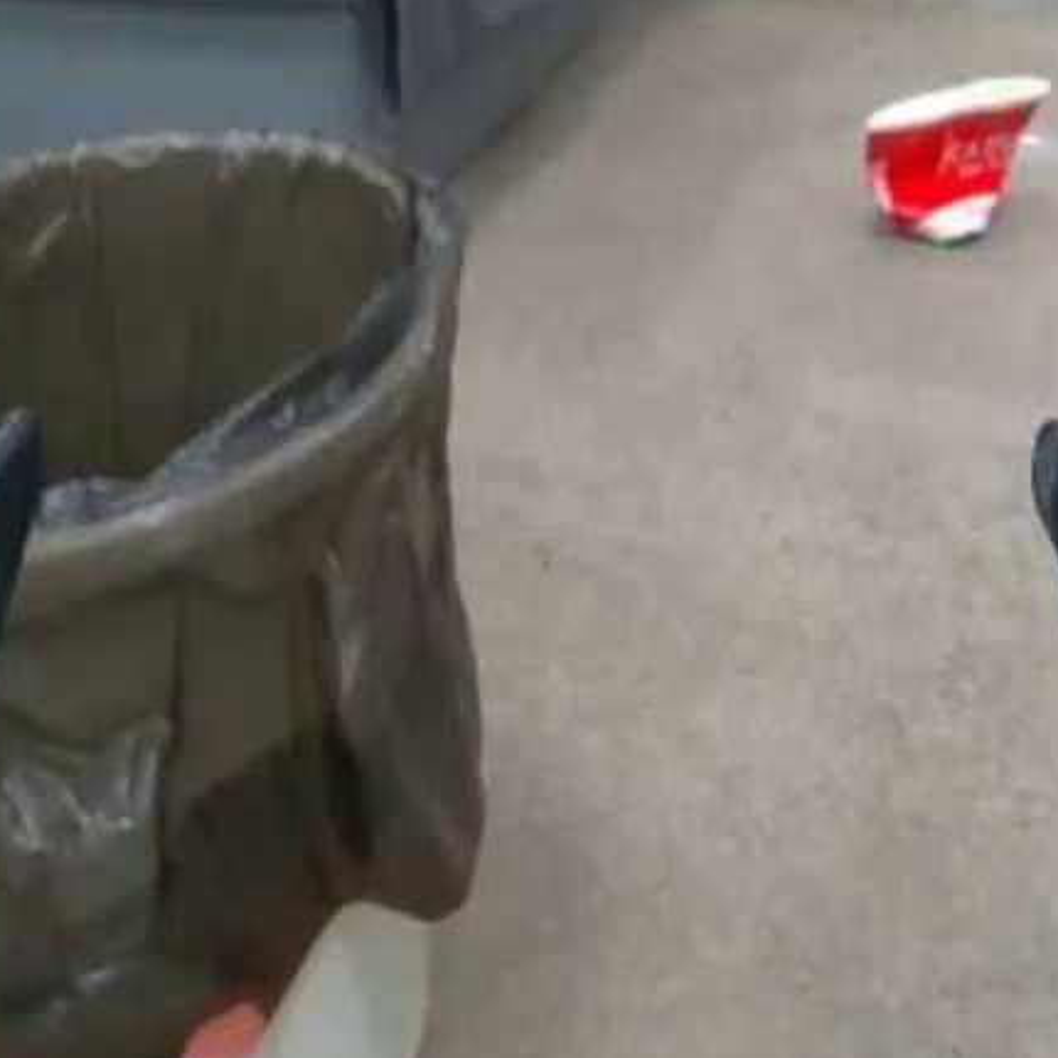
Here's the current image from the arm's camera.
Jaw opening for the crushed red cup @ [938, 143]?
11.7 cm
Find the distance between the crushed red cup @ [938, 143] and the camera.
93.1 cm
